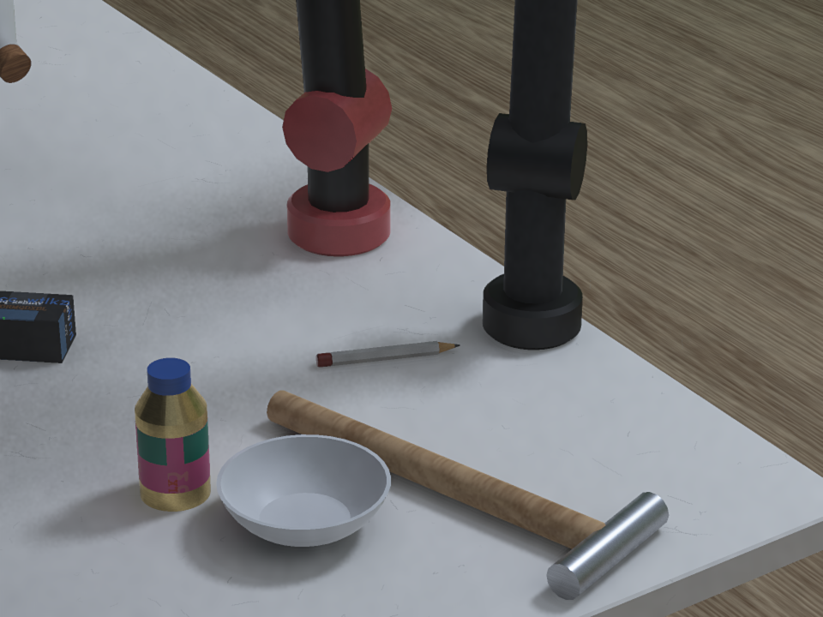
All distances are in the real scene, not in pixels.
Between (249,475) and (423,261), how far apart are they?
15.34 inches

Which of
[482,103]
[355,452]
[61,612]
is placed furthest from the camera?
[482,103]

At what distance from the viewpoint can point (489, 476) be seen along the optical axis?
1558 millimetres

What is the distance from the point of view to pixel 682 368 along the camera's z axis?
3.093 meters

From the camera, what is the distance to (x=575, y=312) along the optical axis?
176.6 centimetres

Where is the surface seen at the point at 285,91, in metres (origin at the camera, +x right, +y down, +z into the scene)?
(-0.225, -0.387, 3.958)

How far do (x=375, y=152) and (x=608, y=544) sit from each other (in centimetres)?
229.1

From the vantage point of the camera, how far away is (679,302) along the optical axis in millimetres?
3264

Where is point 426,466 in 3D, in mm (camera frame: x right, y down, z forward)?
(11, 112, 1575)

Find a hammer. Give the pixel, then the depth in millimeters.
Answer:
(493, 495), 1543 millimeters

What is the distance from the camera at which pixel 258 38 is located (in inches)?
164.68

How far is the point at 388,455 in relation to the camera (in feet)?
5.224

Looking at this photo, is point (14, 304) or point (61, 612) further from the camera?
point (14, 304)

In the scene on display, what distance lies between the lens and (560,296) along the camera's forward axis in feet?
5.813

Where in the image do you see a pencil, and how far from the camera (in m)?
(382,353), 1.745 m

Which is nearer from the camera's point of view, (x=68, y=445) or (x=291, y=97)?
(x=68, y=445)

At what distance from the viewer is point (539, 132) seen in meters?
1.694

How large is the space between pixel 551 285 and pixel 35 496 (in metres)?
0.446

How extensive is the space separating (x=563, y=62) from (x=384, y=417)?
300 mm
